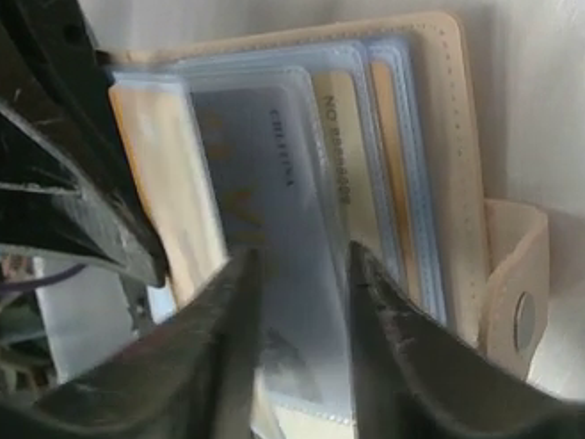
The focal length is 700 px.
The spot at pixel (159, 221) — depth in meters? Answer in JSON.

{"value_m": 0.189}

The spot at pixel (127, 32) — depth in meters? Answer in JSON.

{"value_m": 0.397}

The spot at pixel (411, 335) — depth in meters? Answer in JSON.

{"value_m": 0.097}

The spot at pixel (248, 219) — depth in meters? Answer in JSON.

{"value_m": 0.167}

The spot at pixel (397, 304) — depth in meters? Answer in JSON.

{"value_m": 0.109}

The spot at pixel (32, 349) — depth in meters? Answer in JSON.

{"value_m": 3.629}

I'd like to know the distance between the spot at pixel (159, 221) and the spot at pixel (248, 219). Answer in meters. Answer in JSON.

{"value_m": 0.033}

